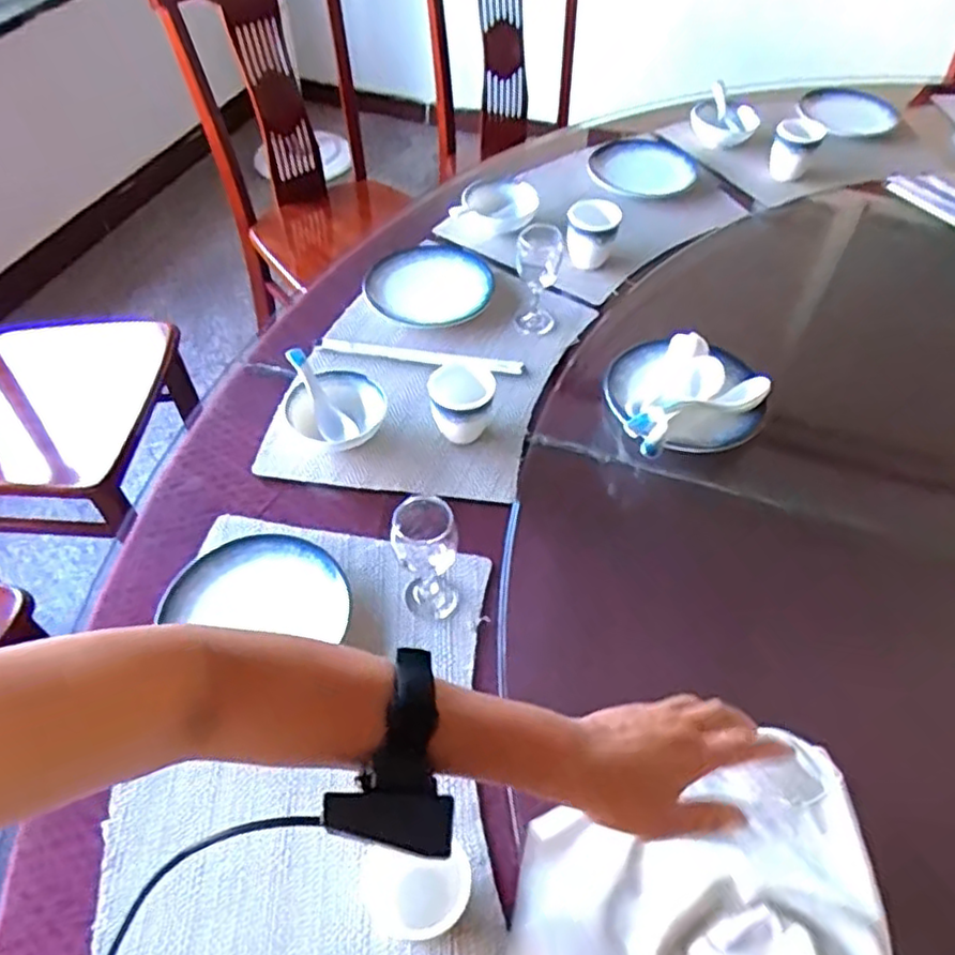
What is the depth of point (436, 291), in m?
1.02
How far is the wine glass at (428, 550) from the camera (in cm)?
68.3
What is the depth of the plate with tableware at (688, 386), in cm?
83.8
